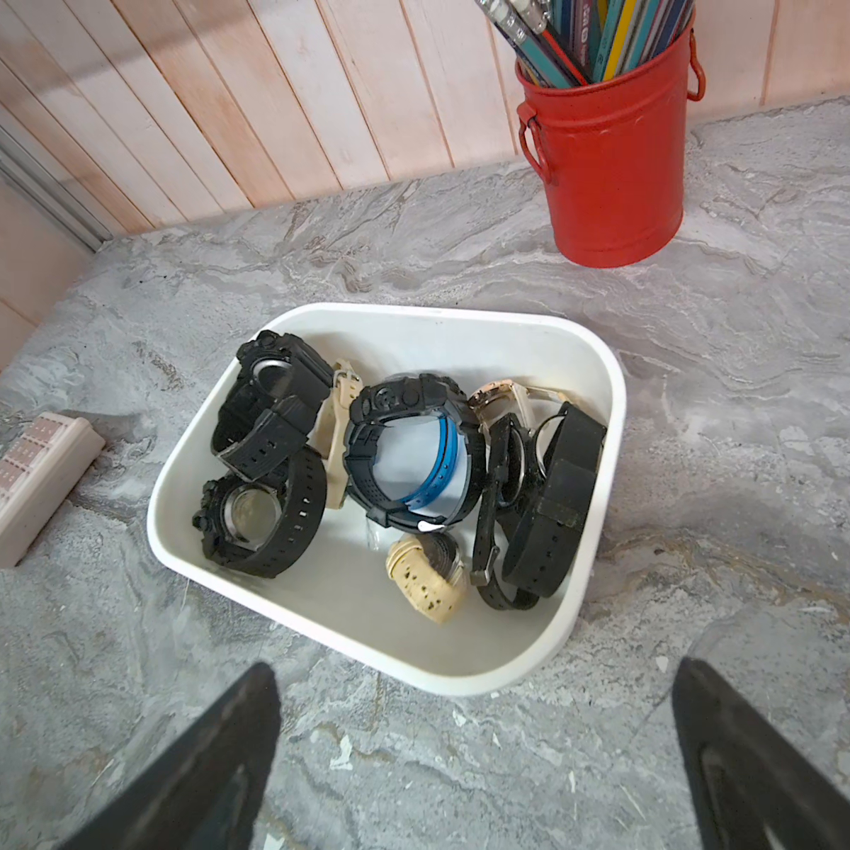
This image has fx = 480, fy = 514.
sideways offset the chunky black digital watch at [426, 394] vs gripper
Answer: The off-center distance of the chunky black digital watch at [426, 394] from the gripper centerline is 3.1 cm to the left.
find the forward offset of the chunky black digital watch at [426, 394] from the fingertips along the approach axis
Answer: The forward distance from the fingertips along the tool axis to the chunky black digital watch at [426, 394] is 16.5 cm.
